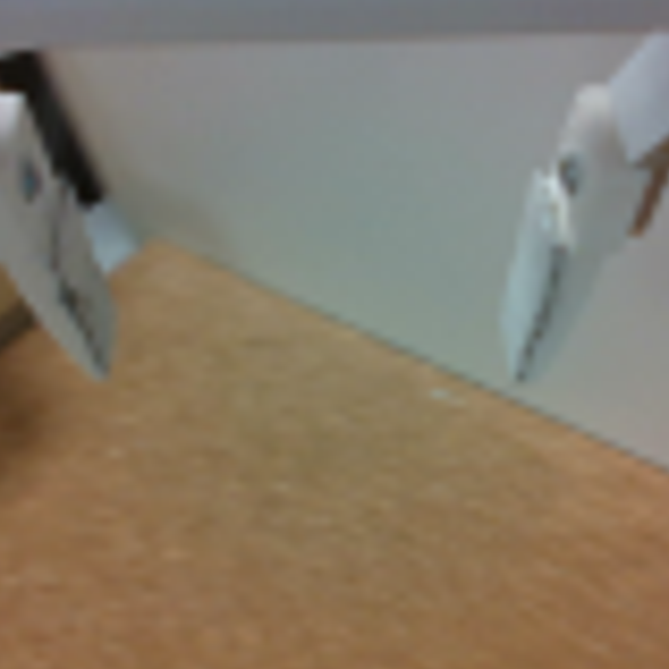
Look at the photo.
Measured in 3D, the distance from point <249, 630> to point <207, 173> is 0.251 metres.
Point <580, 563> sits 0.393 metres from the camera.
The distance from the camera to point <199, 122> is 0.476 metres.
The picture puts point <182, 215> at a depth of 0.568 metres.
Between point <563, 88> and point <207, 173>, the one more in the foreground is point <563, 88>.
